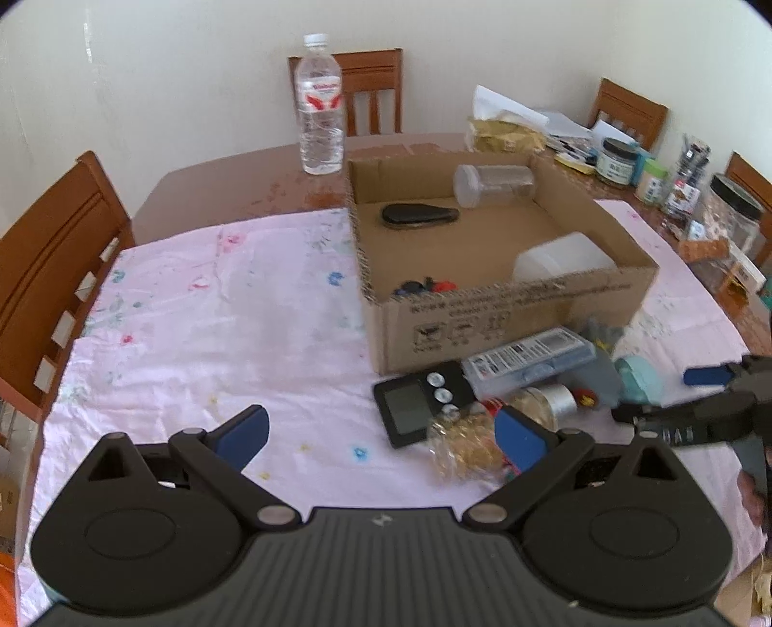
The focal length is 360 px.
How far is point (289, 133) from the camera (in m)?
1.145
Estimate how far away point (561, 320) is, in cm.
25.4
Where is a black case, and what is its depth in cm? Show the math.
Position in the image: (418, 214)
Edge pixels: (379, 216), (459, 216)
Size in the image = 459 − 379 = 80 px
Real size ≈ 8.8 cm
Depth = focal length × real size ÷ size in the image = 360 × 8.8 ÷ 80 = 39.6 cm
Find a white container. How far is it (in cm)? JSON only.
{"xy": [562, 257], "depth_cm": 27.3}
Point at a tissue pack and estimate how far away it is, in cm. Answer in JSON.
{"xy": [507, 135], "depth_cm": 51.5}
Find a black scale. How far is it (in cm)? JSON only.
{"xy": [420, 402], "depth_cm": 24.1}
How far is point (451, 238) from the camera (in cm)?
36.1
